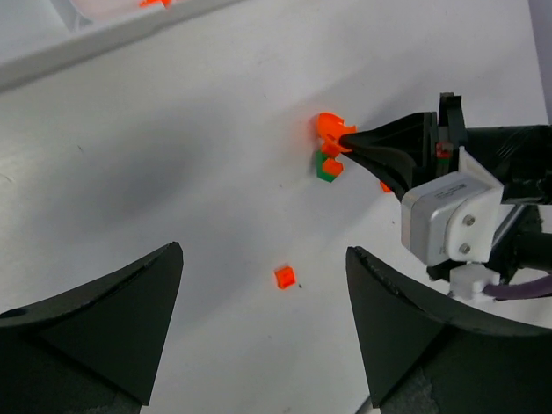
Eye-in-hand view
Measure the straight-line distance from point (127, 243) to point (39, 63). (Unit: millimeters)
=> 124 millimetres
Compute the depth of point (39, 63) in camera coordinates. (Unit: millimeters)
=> 198 millimetres
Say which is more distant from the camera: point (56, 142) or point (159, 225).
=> Point (159, 225)
